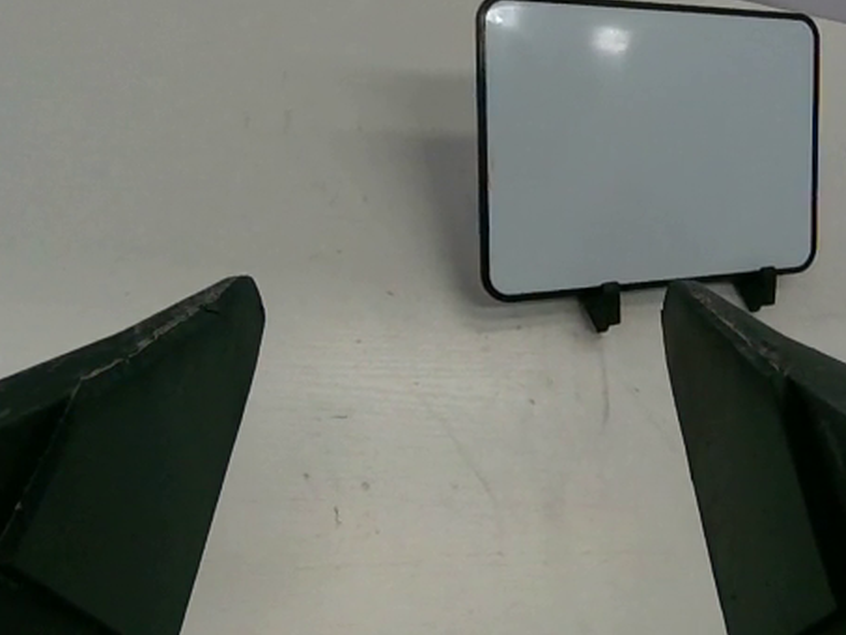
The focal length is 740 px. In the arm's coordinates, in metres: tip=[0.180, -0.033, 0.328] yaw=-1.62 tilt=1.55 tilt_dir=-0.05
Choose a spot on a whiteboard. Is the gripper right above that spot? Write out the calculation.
Whiteboard: at (650, 129)
Spot straight below the gripper: (296, 595)
Error right in the image ≈ 0.197 m
Error up in the image ≈ 0.304 m
Image right, in the arm's axes = (cos(yaw), sin(yaw)) = (cos(-1.62), sin(-1.62)) = (-0.049, -0.999)
Image up, in the arm's axes = (-sin(yaw), cos(yaw)) = (0.999, -0.049)
Move = error right * image right + error up * image up = 0.197 * (-0.049, -0.999) + 0.304 * (0.999, -0.049) = (0.294, -0.212) m
Target = tip + move = (0.180, -0.033) + (0.294, -0.212) = (0.474, -0.245) m
Distance to move = sqrt(0.294^2 + (-0.212)^2) = 0.362 m
Lined up (within 0.02 m)? 0.362 >= 0.02, so no
